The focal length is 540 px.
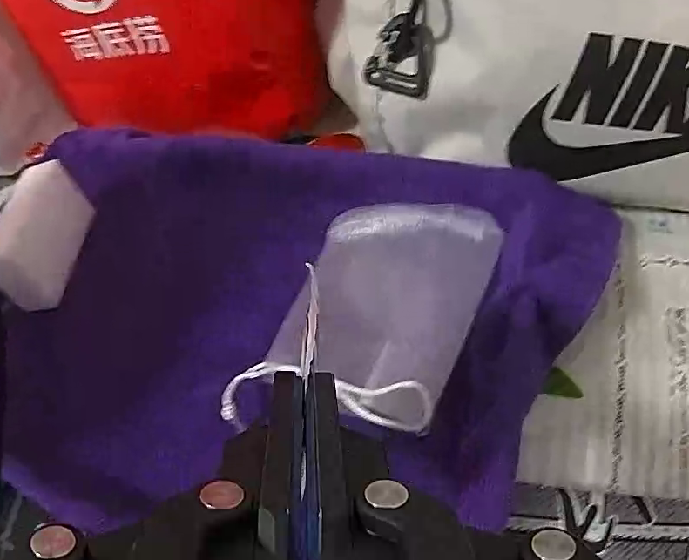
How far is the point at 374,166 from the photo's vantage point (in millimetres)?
264

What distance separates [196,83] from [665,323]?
292 mm

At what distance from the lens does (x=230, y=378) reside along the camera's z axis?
24.0 cm

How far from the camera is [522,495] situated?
0.608 ft

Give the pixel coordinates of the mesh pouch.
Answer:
(397,295)

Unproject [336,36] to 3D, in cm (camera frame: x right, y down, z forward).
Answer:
(-0.3, -14.0, 28.7)

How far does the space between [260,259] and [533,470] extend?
0.555 feet

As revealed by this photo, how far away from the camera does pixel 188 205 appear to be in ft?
1.021

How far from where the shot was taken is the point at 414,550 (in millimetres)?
68

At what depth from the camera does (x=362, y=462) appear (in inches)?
3.66

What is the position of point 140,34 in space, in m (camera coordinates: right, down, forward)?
(-0.123, -0.149, 0.285)

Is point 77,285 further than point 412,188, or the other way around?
point 77,285

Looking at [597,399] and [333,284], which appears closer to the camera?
[597,399]

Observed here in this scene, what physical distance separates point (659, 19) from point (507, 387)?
164mm

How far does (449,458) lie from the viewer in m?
0.190

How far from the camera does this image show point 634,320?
22.2 cm

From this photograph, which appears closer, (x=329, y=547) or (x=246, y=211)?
(x=329, y=547)

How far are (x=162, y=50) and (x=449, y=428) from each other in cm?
26.5
